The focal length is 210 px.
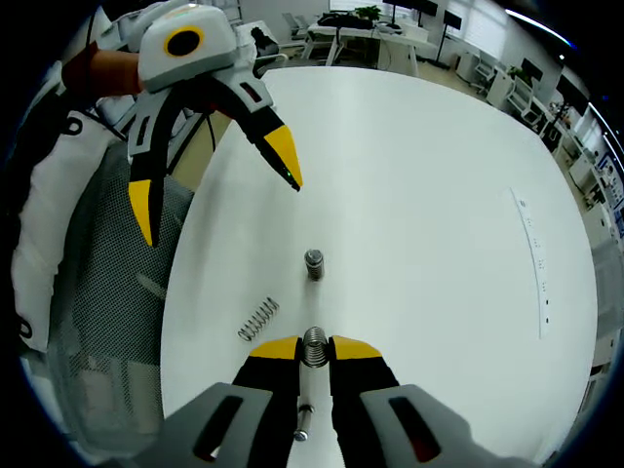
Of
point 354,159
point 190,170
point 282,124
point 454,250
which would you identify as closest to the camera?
point 282,124

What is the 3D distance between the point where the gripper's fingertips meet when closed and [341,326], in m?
0.077

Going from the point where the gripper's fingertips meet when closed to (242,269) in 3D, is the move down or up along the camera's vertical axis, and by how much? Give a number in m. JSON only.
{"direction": "up", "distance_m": 0.029}

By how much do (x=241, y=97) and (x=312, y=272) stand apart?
16.5 centimetres

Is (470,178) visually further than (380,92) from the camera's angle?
No

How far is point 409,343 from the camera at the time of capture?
0.182 m

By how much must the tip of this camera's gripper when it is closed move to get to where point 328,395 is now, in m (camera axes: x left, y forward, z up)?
(-0.008, 0.040, -0.095)

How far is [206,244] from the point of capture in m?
0.237

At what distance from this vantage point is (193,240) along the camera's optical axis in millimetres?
240

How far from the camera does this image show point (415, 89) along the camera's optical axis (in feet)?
1.326

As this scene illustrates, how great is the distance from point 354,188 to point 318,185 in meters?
0.048

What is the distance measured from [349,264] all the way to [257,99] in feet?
0.602

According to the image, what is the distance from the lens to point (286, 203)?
25.6 centimetres

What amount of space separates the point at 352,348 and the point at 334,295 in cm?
11.8

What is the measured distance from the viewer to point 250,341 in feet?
0.623

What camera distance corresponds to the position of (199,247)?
0.774 ft

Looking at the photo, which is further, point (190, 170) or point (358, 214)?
point (190, 170)

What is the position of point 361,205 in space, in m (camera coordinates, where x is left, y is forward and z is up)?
(-0.057, 0.250, 0.045)

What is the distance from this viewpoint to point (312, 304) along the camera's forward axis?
205 millimetres

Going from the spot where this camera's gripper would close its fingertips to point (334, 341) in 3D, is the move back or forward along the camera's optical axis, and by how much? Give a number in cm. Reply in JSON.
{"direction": "back", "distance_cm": 2.4}

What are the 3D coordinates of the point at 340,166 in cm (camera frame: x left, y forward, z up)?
(-3.5, 27.8, 10.7)

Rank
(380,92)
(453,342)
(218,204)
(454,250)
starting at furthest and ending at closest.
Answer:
1. (380,92)
2. (218,204)
3. (454,250)
4. (453,342)

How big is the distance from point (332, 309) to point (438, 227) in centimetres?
17.0

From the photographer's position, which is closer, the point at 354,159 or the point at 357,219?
the point at 357,219

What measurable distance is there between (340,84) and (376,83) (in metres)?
0.103

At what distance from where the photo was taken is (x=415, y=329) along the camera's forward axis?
18.8 cm

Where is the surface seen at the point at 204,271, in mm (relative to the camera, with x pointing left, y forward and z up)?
(136, 222, -37)
